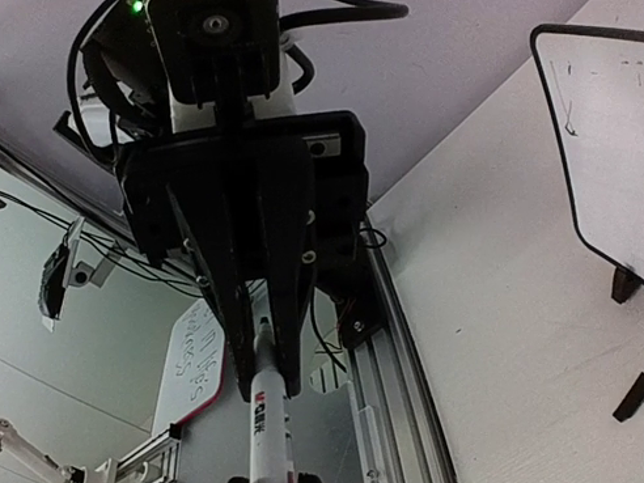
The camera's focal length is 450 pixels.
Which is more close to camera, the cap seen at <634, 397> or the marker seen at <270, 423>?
marker
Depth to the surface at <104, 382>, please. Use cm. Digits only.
153.5
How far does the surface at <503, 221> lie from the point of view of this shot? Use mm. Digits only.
510
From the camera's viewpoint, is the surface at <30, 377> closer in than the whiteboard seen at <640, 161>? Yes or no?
No.
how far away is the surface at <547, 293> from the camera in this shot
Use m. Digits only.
0.412
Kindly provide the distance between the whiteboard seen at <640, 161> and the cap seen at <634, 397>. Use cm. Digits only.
17.8
